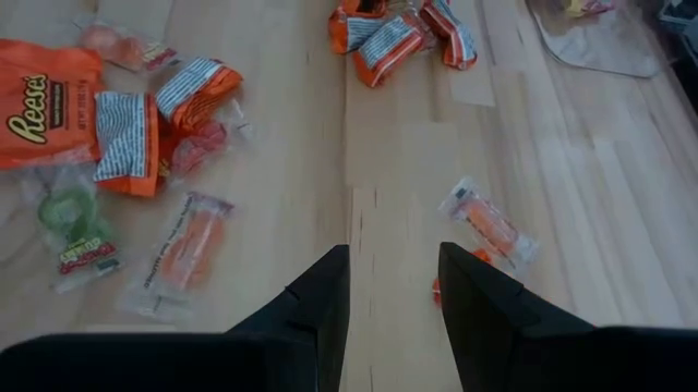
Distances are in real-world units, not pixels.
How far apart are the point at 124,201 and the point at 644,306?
0.357 m

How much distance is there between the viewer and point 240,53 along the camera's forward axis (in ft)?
0.884

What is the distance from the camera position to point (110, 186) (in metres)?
0.193

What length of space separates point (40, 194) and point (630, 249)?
0.398 meters

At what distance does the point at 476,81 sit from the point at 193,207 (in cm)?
25.8

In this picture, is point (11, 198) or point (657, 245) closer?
point (11, 198)

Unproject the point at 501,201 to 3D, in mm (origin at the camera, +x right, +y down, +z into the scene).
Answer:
(113, 3, 268)

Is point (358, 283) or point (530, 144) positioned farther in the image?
point (530, 144)

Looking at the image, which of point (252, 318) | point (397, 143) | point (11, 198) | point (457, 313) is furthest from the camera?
point (397, 143)

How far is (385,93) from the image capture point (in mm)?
287

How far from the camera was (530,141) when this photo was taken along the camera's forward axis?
0.993ft

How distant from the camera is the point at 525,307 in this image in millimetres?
65

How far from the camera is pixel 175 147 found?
0.710ft

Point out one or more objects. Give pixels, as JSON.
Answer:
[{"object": "clear-wrapped orange candy", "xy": [492, 228]}]

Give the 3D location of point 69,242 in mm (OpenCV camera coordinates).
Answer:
(-146, 23, 181)

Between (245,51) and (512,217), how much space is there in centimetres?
23.8

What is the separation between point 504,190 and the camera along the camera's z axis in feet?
0.896

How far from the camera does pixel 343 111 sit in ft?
0.880
